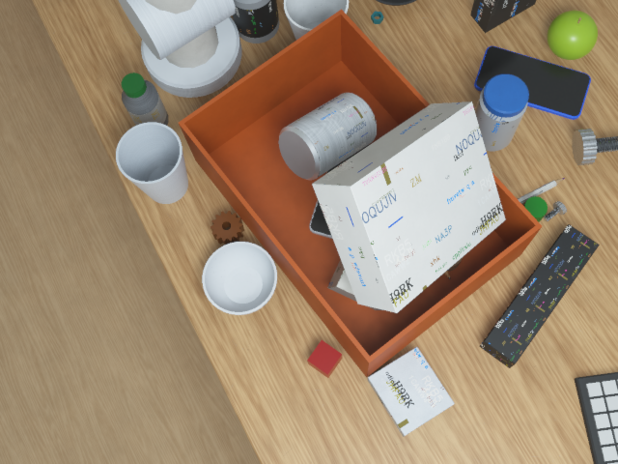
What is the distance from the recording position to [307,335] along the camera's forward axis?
1019mm

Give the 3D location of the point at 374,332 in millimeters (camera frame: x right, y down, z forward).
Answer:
(84, 128, 1014)

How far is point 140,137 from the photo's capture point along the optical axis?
1.023 meters

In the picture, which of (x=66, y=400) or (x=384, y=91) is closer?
(x=384, y=91)

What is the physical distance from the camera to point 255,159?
109.5 centimetres

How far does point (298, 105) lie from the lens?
1.118 meters

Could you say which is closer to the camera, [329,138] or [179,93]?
[329,138]

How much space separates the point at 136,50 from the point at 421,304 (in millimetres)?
555

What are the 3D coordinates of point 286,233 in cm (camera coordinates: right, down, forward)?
(-3.0, 0.2, 106.0)

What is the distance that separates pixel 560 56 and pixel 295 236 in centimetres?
44.8

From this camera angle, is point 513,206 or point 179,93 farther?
point 179,93

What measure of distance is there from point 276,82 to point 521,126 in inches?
13.58

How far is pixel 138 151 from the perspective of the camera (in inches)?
40.98

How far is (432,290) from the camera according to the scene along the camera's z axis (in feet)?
3.370

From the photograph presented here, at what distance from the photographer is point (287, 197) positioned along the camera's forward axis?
1076 millimetres

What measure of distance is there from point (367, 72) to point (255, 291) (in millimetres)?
334

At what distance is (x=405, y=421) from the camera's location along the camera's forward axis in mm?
954
